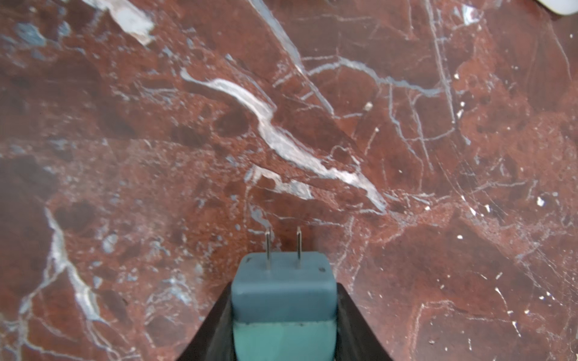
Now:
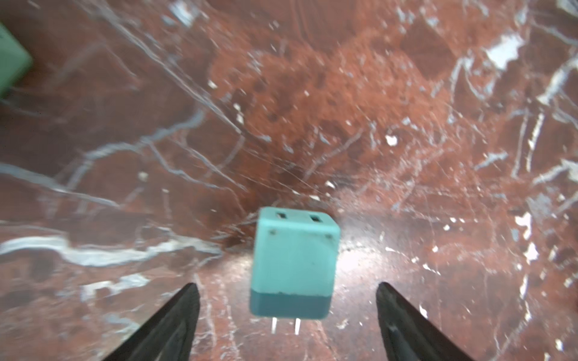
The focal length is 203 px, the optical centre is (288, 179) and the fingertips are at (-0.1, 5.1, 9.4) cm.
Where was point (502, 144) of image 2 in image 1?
out of view
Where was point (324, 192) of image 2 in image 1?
[480, 211]
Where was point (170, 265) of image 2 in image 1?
[338, 196]
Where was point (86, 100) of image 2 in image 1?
[369, 19]
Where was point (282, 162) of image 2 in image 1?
[467, 167]
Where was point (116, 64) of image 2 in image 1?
[405, 11]
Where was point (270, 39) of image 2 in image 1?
[507, 74]
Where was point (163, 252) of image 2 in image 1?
[340, 180]
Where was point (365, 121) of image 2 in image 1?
[532, 176]
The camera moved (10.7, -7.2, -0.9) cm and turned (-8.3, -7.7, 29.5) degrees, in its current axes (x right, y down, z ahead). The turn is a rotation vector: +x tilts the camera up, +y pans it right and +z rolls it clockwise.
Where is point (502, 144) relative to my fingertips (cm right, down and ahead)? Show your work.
Match in image 1: out of view, so can't triangulate
Depth: about 12.3 cm
Right of the camera = (x - centre x) * depth / focal length = (502 - 288) * 12.3 / 203 = 13.0 cm
Down from the camera = (y - centre y) * depth / focal length = (144 - 179) * 12.3 / 203 = -2.1 cm
From the fingertips = (right, down, depth) - fingertips = (13.0, -2.1, 12.3) - (-0.1, 5.1, 9.4) = (13.1, -7.2, 2.9) cm
Between the fingers? no
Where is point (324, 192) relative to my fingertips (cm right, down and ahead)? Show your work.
Match in image 1: (480, 211)
Lens distortion: small
With the camera's turn undone = (480, 211) rotated by (8.3, 7.7, -29.5) degrees = (525, 61)
Shift in x = 525 - 324 = 201 px
Pixels from centre = 525 - 288 = 237 px
Depth = (focal length * move right - pixels from centre * move ahead) / shift = (203 * 10.7 - 237 * (-0.9)) / 201 = (2172.1 - (-213.3)) / 201 = 2385.4 / 201 = 11.9 cm
Right of the camera = (x - centre x) * depth / focal length = (324 - 288) * 11.9 / 203 = 2.1 cm
Down from the camera = (y - centre y) * depth / focal length = (192 - 179) * 11.9 / 203 = 0.8 cm
From the fingertips = (right, down, depth) - fingertips = (2.1, 0.8, 11.9) - (-0.1, 5.1, 9.4) = (2.2, -4.3, 2.5) cm
Between the fingers? no
